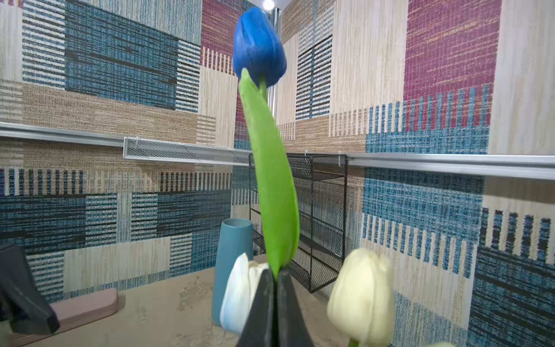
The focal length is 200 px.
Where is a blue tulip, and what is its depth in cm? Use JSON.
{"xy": [259, 54], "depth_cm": 11.5}
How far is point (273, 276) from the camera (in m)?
0.088
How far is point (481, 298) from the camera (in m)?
0.330
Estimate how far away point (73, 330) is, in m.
0.411
